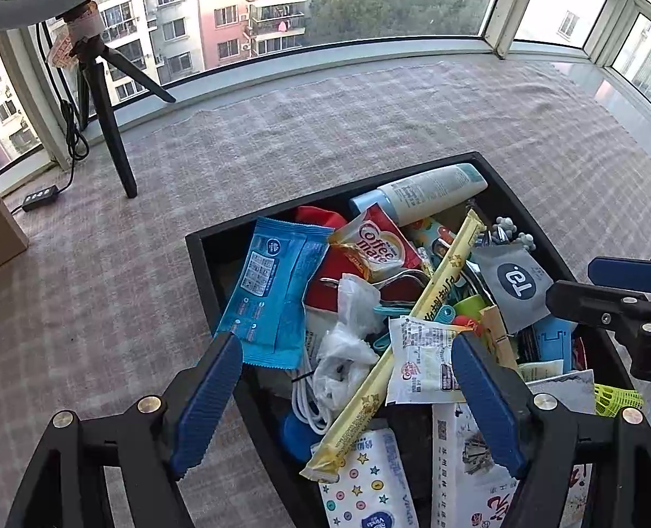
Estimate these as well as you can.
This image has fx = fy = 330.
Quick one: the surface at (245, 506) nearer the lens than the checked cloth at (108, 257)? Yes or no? Yes
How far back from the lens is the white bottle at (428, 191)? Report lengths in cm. 29.8 centimetres.
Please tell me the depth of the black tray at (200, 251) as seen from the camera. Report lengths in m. About 0.261 metres.
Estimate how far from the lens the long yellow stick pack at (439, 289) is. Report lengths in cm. I'd say 22.8 centimetres.
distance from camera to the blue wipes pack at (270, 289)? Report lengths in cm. Somewhere near 24.0 centimetres.
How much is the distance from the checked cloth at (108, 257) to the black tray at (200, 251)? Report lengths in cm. Around 13.6 centimetres.
